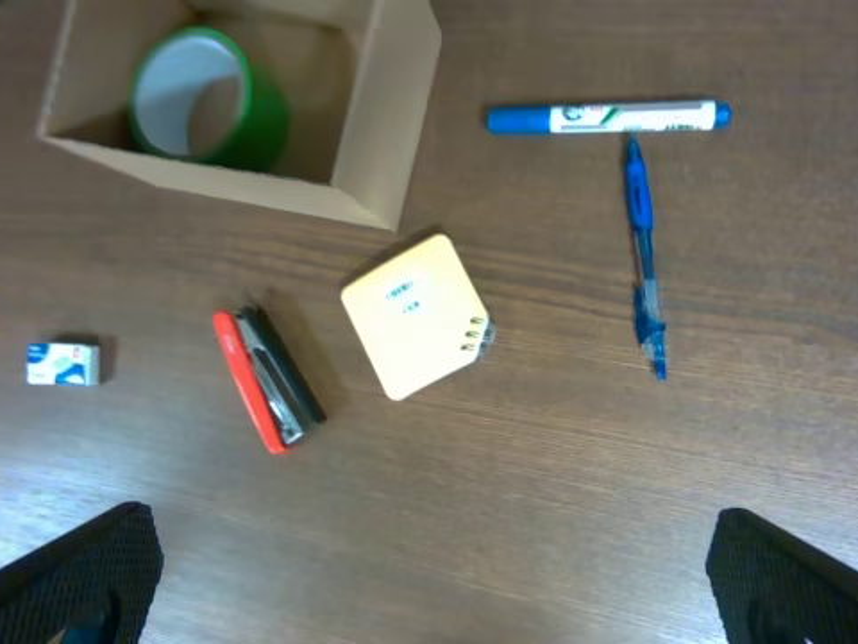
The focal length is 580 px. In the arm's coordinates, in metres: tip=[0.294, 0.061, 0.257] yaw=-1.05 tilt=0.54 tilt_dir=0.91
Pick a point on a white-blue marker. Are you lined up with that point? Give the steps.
White-blue marker: at (678, 115)
Where the gripper would land: (532, 406)
Gap right in the picture ≈ 0.084 m
Gap up in the picture ≈ 0.169 m
Picture right, in the arm's axes = (cos(yaw), sin(yaw)) = (cos(-1.05), sin(-1.05)) = (0.498, -0.867)
Picture up, in the arm's axes = (-sin(yaw), cos(yaw)) = (0.867, 0.498)
Move = gap right × picture right + gap up × picture up = 0.084 × (0.498, -0.867) + 0.169 × (0.867, 0.498) = (0.188, 0.011) m
New position = tip + move = (0.294, 0.061) + (0.188, 0.011) = (0.482, 0.072) m
Length of the move = √(0.188² + 0.011²) = 0.188 m
Lined up (within 0.02 m)? 0.188 ≥ 0.02, so no
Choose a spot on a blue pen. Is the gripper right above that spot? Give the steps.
Blue pen: at (646, 297)
Where the gripper would land: (532, 406)
Gap right in the picture ≈ 0.066 m
Gap up in the picture ≈ 0.065 m
Picture right, in the arm's axes = (cos(yaw), sin(yaw)) = (cos(-1.05), sin(-1.05)) = (0.498, -0.867)
Picture up, in the arm's axes = (-sin(yaw), cos(yaw)) = (0.867, 0.498)
Move = gap right × picture right + gap up × picture up = 0.066 × (0.498, -0.867) + 0.065 × (0.867, 0.498) = (0.089, -0.025) m
New position = tip + move = (0.294, 0.061) + (0.089, -0.025) = (0.383, 0.036) m
Length of the move = √(0.089² + (-0.025)²) = 0.092 m
Lined up (within 0.02 m)? 0.092 ≥ 0.02, so no
